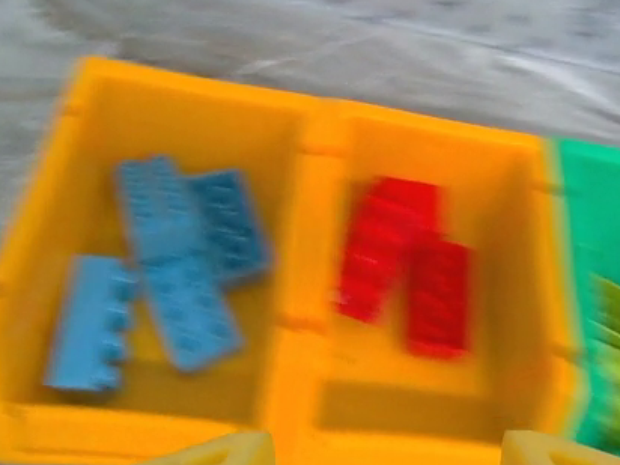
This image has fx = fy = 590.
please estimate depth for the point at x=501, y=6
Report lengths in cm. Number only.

44

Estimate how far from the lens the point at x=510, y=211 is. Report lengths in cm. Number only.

32

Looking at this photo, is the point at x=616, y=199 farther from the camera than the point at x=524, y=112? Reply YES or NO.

NO.

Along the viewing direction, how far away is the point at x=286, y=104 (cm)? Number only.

30

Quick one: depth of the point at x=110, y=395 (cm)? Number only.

30

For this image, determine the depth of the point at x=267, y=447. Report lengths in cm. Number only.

9

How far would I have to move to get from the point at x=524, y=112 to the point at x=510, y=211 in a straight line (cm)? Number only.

14

